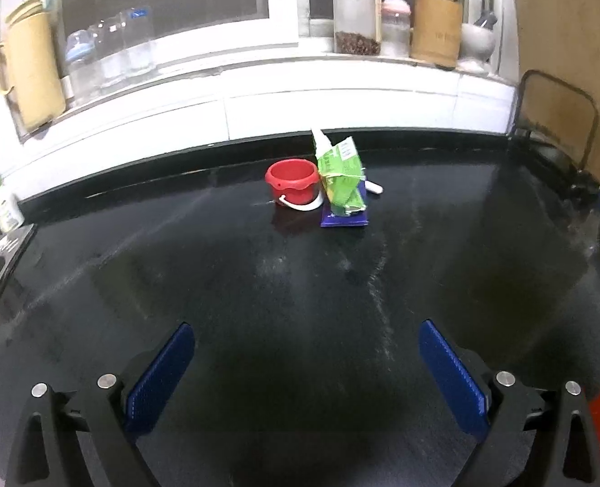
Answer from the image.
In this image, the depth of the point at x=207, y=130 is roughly 424 mm.
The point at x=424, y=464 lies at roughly 131 mm from the camera.
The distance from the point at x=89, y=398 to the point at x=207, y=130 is 449 mm.
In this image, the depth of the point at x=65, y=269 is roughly 282 mm.
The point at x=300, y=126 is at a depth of 449 mm.
